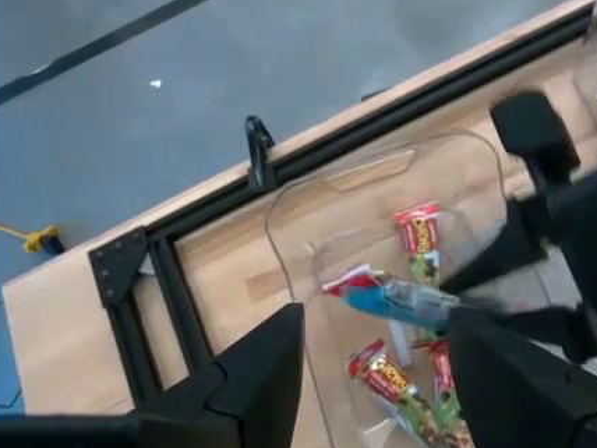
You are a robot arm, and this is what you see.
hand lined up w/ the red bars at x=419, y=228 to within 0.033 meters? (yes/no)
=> no
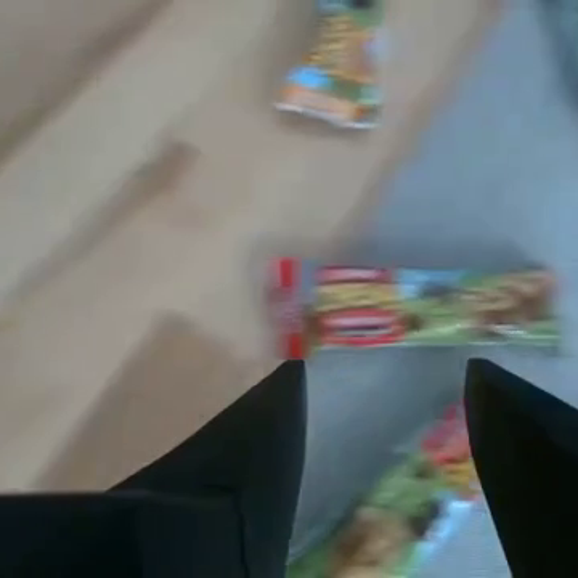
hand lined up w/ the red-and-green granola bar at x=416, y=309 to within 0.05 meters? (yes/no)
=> yes
